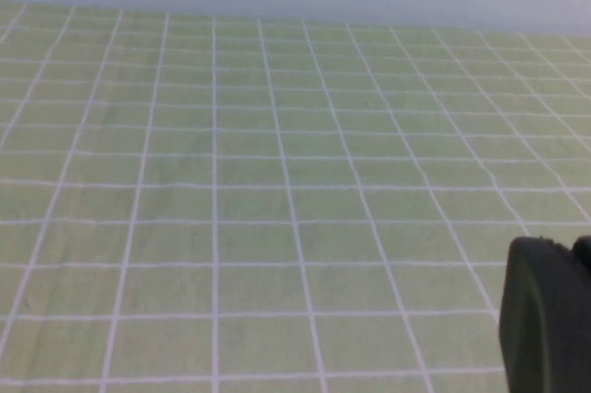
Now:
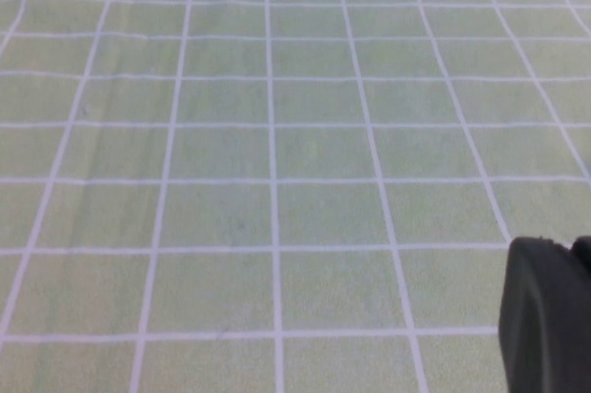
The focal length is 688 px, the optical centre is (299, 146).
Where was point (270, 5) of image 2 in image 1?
[217, 189]
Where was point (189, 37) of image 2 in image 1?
[137, 221]
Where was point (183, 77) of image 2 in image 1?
[129, 264]
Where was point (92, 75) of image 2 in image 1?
[37, 265]
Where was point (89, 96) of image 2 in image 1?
[33, 287]
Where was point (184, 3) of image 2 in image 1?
[134, 187]
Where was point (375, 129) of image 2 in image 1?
[318, 318]
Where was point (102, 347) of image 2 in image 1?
out of view
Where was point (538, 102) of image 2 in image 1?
[473, 287]
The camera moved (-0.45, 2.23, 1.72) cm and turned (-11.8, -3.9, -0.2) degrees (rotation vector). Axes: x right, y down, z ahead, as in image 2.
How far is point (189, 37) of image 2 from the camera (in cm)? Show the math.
In image 1: (137, 221)
Lens distortion: small
With the camera's turn undone = (137, 221) rotated by (11.8, 3.9, 0.2) degrees = (186, 78)
Parallax in y = 78 - 37 = 41 px
Pixels from centre = 78 - 146 = -68 px
Depth = (focal length * move down - pixels from centre * move ahead) / parallax = (688 * 2.23 - (-68) * 1.72) / 41 = (1534.24 - (-116.96)) / 41 = 1651.2 / 41 = 40.3 cm
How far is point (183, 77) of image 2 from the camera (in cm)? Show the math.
In image 1: (129, 264)
Lens distortion: small
With the camera's turn undone = (129, 264) rotated by (11.8, 3.9, 0.2) degrees = (180, 120)
Parallax in y = 120 - 77 = 43 px
Pixels from centre = 120 - 146 = -26 px
Depth = (focal length * move down - pixels from centre * move ahead) / parallax = (688 * 2.23 - (-26) * 1.72) / 43 = (1534.24 - (-44.72)) / 43 = 1578.96 / 43 = 36.7 cm
